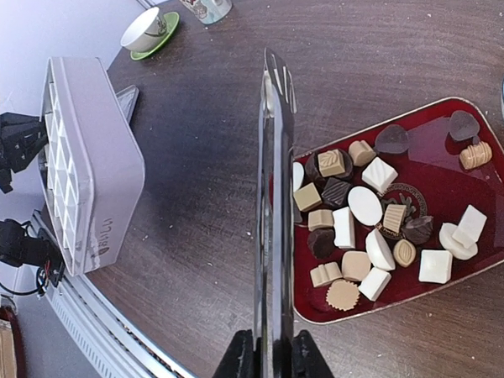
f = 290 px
> Suppose the chocolate near <417, 229> were carried across to the other side of the gripper. Would the gripper then be to the left of it, as the camera sees it?
no
> To come at the chocolate near <417, 229> from its side facing away from the gripper, should you approach it from its left or right, in the camera's view?
right
> If I flick the white divided box near <91, 165> sideways toward whichever left-or-right border of the image is closest, does it go right or left?
left
